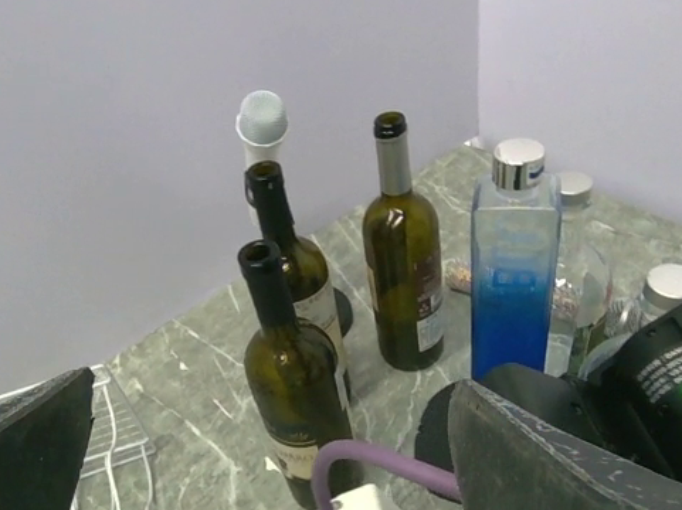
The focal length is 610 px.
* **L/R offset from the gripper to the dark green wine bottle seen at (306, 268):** Right: 1.4 cm
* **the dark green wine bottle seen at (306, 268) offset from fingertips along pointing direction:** 29.9 cm
